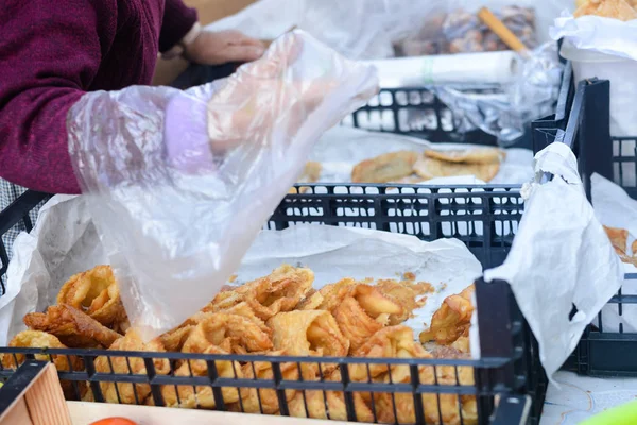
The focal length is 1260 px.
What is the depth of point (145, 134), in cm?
126.9
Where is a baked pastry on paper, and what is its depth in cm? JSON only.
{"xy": [72, 327], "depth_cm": 139.8}
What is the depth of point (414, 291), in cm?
154.6
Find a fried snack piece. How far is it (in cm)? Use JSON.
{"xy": [268, 292], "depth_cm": 146.4}
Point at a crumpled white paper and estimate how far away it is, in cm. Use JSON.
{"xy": [560, 259], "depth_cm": 124.9}
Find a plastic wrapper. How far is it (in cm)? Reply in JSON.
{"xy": [227, 180], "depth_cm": 125.2}
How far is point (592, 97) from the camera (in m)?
1.726
